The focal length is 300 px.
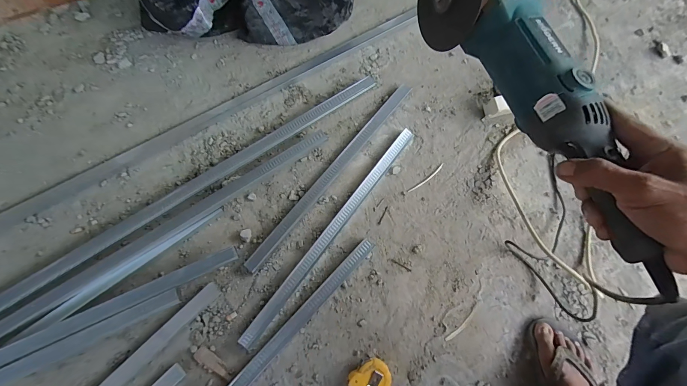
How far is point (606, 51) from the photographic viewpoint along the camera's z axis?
85.2 centimetres

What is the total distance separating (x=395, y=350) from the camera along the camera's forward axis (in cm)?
61.4

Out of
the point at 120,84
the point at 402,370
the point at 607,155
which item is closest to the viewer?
the point at 607,155

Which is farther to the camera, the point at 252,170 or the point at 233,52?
the point at 233,52

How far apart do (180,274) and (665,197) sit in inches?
27.71

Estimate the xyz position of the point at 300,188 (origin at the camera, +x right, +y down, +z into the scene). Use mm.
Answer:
(-102, -10, 712)

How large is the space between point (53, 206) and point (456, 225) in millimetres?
918

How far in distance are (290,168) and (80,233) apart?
47.3 centimetres

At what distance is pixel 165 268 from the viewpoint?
0.64 m

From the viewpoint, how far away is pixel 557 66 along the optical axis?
0.876 ft

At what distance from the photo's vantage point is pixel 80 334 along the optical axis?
22.60 inches

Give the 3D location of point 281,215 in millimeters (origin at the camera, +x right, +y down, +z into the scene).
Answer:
(-142, 52, 693)

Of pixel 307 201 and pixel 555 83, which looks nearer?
pixel 555 83

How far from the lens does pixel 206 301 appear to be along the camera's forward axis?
2.059 ft

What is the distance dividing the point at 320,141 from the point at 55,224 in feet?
2.03

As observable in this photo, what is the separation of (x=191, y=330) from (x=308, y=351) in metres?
0.24

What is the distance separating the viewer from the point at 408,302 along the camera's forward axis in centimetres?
64.4

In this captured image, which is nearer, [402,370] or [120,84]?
[402,370]

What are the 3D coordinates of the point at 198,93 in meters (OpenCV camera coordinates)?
(-0.375, -0.258, 0.782)

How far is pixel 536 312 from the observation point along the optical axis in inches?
25.17

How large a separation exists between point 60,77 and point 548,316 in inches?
51.06

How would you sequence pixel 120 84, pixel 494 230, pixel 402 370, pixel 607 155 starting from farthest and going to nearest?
pixel 120 84, pixel 494 230, pixel 402 370, pixel 607 155

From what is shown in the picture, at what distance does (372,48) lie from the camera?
0.84 metres
